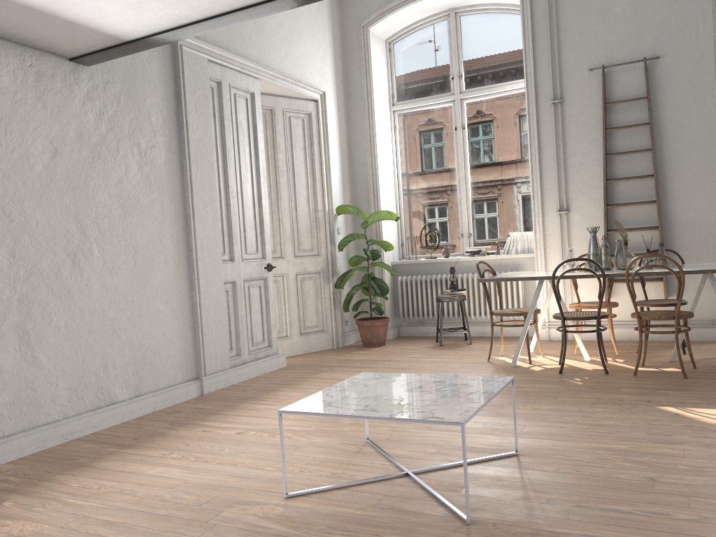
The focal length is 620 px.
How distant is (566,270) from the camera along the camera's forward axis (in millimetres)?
4857

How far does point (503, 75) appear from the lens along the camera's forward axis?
23.8 feet

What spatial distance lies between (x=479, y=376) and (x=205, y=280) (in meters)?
2.80

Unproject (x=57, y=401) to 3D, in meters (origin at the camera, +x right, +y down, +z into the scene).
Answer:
(-1.88, 0.80, 3.89)

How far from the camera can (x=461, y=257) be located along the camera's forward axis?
7.29 metres

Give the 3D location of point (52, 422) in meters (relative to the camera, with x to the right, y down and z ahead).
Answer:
(-1.90, 0.93, 3.85)

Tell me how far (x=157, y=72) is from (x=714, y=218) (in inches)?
204

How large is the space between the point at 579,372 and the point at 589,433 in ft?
5.46

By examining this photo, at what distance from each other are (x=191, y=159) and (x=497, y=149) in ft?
12.5

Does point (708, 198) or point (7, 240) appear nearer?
point (7, 240)

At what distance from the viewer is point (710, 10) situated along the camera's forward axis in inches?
230

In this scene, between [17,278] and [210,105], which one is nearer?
[17,278]

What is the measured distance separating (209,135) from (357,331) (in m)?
3.19

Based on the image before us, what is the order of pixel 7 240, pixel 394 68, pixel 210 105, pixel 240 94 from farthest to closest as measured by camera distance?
pixel 394 68 > pixel 240 94 > pixel 210 105 > pixel 7 240

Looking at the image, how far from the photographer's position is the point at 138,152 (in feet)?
15.0

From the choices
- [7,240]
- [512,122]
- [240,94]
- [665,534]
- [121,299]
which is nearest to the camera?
[665,534]

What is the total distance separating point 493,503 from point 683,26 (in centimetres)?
540

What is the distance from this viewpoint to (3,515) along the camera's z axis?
2763mm

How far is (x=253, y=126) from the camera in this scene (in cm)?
593

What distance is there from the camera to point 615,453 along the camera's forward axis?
120 inches

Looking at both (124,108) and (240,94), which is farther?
(240,94)

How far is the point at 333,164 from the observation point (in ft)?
23.7

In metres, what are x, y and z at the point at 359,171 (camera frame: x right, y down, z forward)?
(0.02, -1.25, 7.59)
